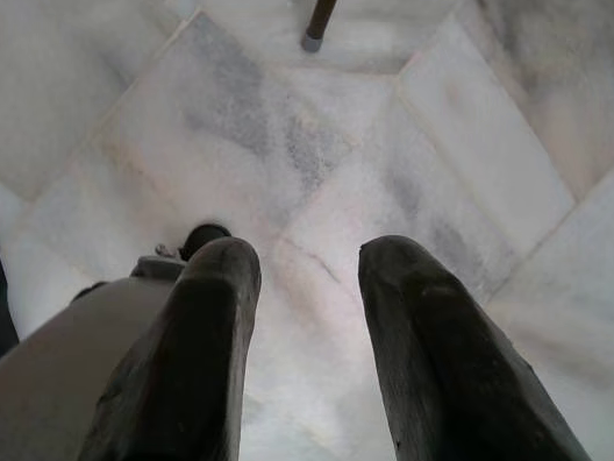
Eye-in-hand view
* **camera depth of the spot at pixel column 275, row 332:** 65.2cm
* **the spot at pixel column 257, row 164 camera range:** 62.6cm
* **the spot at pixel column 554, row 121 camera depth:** 66.5cm
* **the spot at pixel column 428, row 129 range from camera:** 64.7cm
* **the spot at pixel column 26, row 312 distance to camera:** 61.0cm
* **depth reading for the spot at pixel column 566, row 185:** 67.8cm
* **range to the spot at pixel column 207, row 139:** 61.5cm
